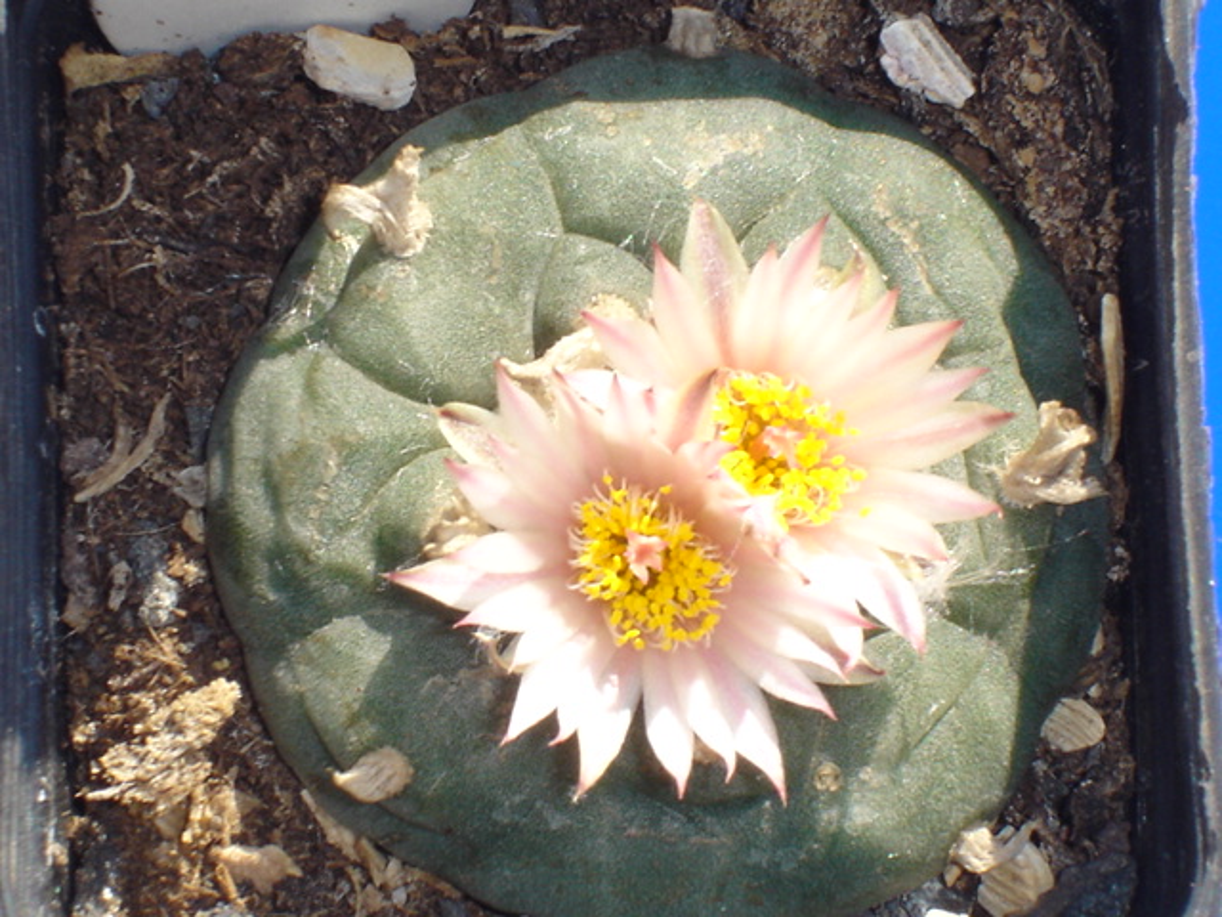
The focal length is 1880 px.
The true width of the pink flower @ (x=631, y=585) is 1 in.
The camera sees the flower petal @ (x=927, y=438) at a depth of 4 in.
